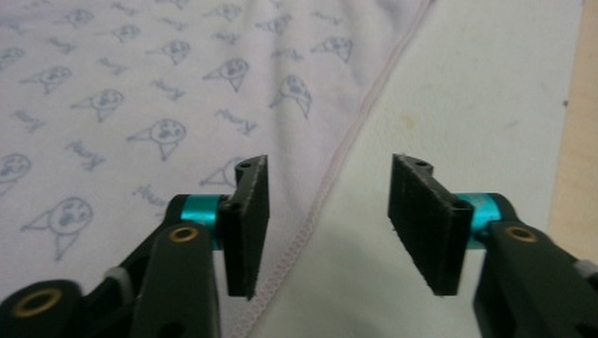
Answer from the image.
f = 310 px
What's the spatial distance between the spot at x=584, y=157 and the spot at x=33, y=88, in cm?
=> Somewhere around 34.1 centimeters.
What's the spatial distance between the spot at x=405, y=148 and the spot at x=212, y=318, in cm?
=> Somewhere around 13.2 centimeters.
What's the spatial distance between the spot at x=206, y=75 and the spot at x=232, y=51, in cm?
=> Somewhere around 2.9 centimeters.
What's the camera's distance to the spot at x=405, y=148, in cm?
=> Its depth is about 15.6 centimeters.
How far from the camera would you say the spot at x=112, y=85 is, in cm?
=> Around 19.9 centimeters.
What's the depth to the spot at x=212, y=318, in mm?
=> 47 millimeters or so.
